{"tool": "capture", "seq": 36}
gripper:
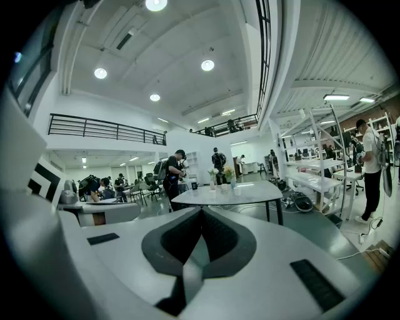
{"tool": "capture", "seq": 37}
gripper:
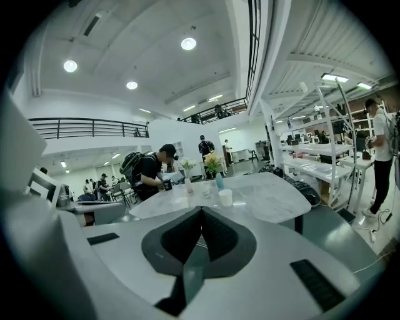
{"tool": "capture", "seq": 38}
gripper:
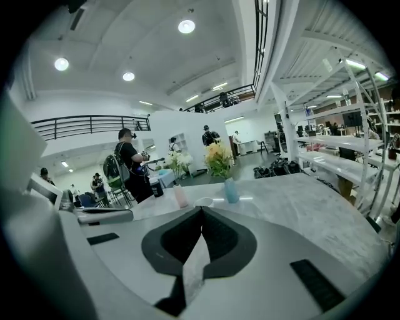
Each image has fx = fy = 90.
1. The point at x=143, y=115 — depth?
4.49 metres
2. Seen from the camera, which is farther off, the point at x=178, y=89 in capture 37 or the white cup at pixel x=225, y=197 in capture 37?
the point at x=178, y=89 in capture 37
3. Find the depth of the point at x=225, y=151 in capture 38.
0.42 metres
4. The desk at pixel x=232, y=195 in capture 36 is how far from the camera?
0.90 metres
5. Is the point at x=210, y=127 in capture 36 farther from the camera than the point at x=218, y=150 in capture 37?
yes
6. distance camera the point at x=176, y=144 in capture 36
5.28 metres
